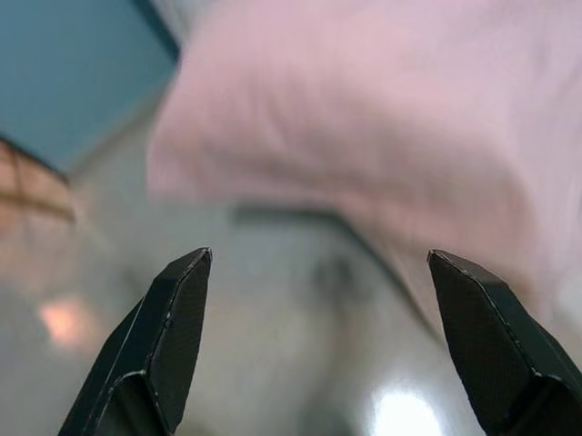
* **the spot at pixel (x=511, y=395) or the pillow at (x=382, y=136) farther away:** The pillow at (x=382, y=136)
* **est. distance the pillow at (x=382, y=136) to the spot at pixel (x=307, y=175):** 80 millimeters
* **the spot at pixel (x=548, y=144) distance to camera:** 204 millimeters
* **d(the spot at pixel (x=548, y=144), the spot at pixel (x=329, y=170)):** 135 millimeters
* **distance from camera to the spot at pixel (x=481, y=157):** 198 millimeters
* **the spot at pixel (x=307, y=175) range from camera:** 293 millimeters
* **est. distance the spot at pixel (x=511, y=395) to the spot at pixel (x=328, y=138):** 203 millimeters
